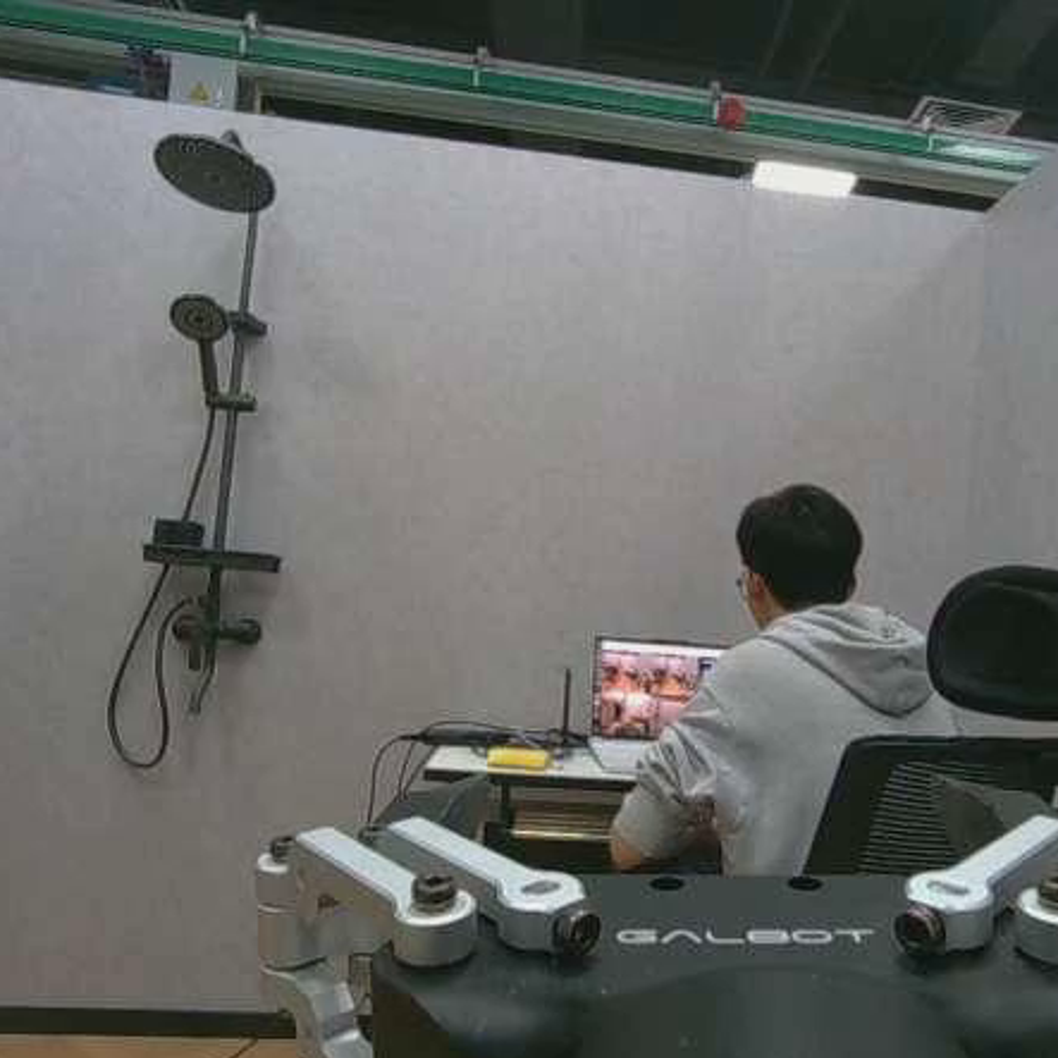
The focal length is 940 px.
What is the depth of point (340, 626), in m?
2.176
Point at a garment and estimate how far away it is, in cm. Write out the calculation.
Pixel: (834, 674)
Edges: (653, 859), (912, 628)
Size in pixels = √((912 - 653)² + (859 - 628)²) = 347 px
Physical size ≈ 48.2 cm
Distance = focal length · physical size / size in pixels = 940 · 48.2 / 347 = 130.6 cm
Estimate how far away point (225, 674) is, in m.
2.140
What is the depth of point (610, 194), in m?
2.294
